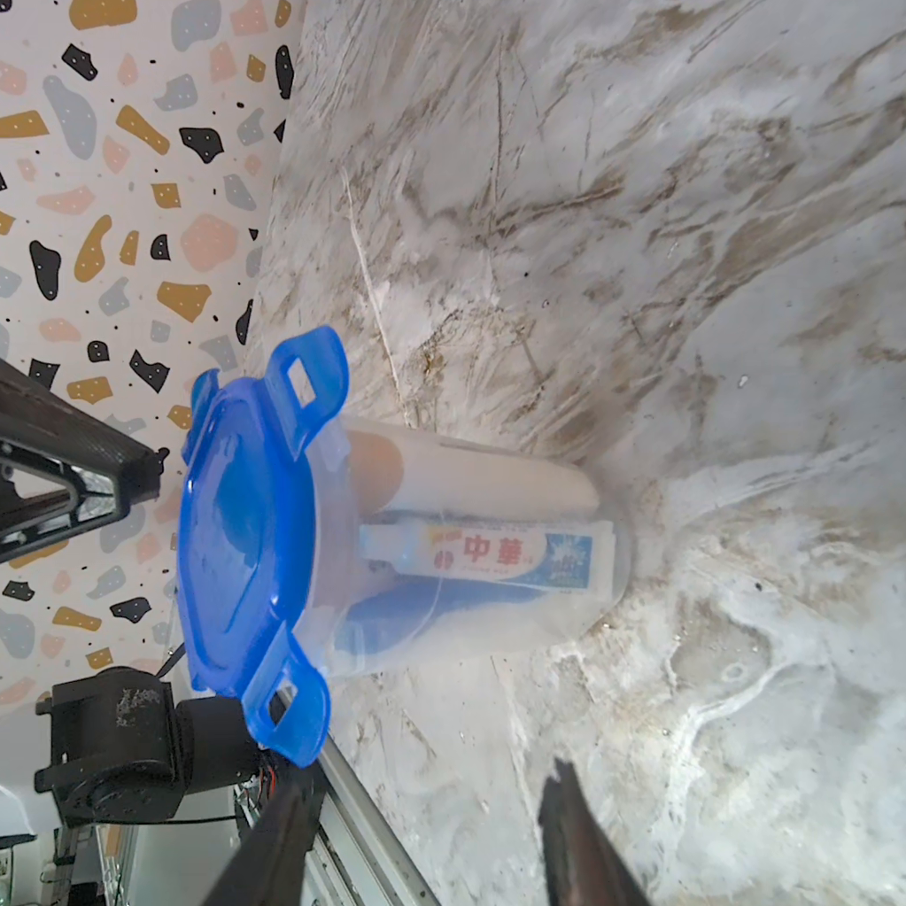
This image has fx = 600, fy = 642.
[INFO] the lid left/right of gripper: left
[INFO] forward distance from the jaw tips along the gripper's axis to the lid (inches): 3.0
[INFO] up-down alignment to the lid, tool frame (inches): up: 0.4
